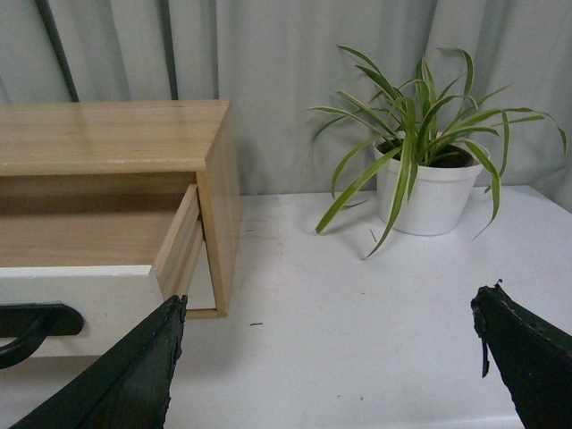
Input: What's the distance from my viewpoint to pixel (214, 66) (centimetres)? Digits only.
Output: 58.7
Input: How far away from the viewer does pixel (293, 171) sit (centimetres)? Digits only.
Output: 71.2
Input: How far away does pixel (333, 135) sit from the point where this was shot (centimetres)? Digits only.
Output: 67.1
Input: Tell me how far into the scene pixel (159, 132) sits, measured from the camera. Answer in centimetres. Digits only.
Output: 41.5
